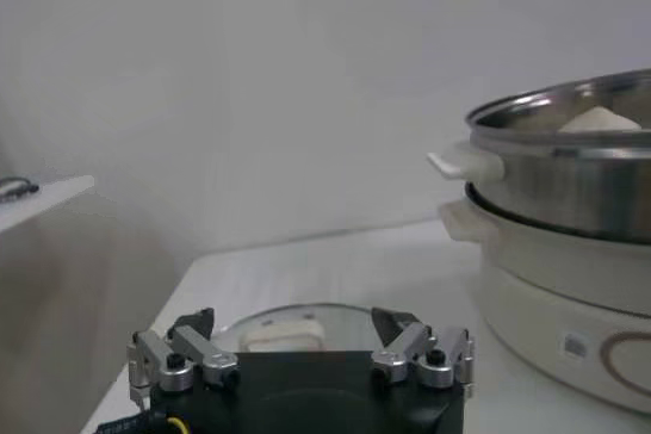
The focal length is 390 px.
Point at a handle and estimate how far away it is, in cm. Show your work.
Position in the image: (466, 163)
Endpoints: (431, 162), (502, 162)
Size in the image = 502 - 431 = 71 px
True size ≈ 5.9 cm
Distance from the camera = focal length × true size / size in the image = 390 × 5.9 / 71 = 32.4 cm
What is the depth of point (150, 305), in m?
0.847
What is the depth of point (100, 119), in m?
0.720
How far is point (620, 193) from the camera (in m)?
0.245
